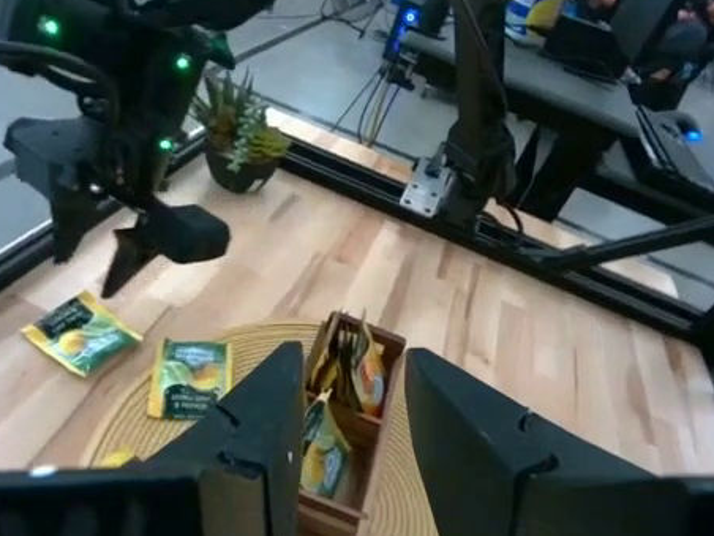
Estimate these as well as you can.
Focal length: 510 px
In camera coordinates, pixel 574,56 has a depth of 109 cm.
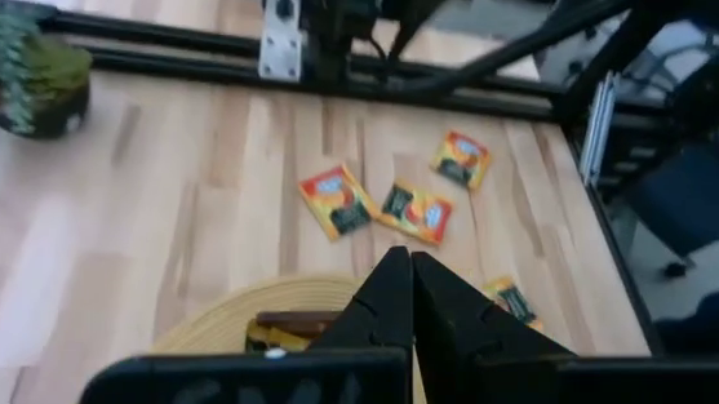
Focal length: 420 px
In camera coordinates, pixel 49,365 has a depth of 34 cm.
